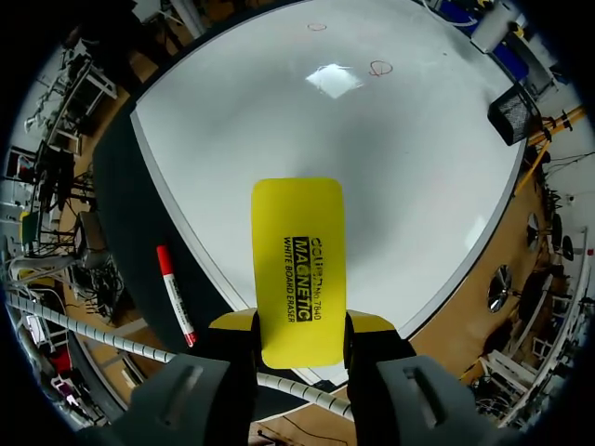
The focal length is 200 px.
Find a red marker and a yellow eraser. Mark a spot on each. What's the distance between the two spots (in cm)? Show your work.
Red marker: at (164, 257), depth ≈ 19.9 cm
Yellow eraser: at (298, 216), depth ≈ 9.4 cm
Difference in the image plane ≈ 17.7 cm
Depth difference = 19.9 − 9.4 = 10.5 cm
Distance = √(difference in the image plane² + depth difference²) = √(17.7² + 10.5²) = 20.6 cm
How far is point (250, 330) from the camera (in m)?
0.075
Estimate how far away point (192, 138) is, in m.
0.208
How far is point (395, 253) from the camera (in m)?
0.187
